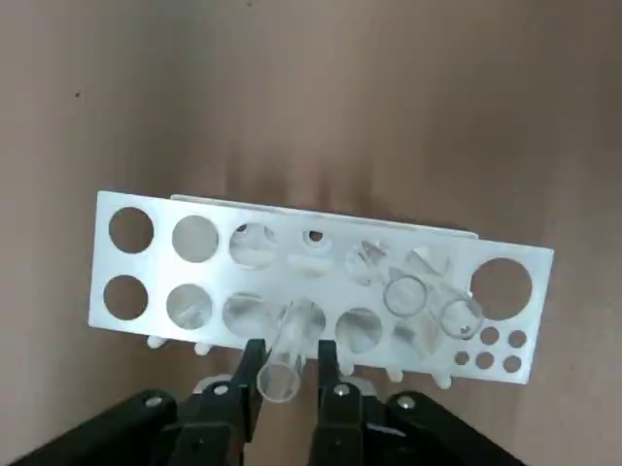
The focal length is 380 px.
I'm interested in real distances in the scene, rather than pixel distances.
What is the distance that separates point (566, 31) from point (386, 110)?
13.3 cm

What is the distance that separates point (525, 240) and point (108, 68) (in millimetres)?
326

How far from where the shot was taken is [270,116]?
0.269 meters

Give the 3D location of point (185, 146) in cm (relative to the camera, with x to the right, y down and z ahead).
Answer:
(-9.3, -6.7, 27.3)

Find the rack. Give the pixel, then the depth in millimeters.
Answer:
(127, 267), 183 millimeters

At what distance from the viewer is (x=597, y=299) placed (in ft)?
0.902

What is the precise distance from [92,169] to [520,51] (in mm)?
317

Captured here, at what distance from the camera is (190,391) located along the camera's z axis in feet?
0.956

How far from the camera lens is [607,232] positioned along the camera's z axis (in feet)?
0.885

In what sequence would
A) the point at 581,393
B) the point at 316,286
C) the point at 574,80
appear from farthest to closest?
the point at 581,393, the point at 574,80, the point at 316,286

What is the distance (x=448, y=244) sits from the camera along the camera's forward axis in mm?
180

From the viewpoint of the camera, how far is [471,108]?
264 mm

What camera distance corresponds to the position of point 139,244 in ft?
0.925

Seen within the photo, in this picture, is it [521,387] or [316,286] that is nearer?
[316,286]

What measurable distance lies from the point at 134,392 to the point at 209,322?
0.531 feet

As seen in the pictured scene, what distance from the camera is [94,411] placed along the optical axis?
29.6cm

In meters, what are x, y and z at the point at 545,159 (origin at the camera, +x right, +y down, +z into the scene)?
(0.166, -0.056, 0.266)

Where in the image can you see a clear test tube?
(284, 358)

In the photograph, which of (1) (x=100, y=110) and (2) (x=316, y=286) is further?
(1) (x=100, y=110)
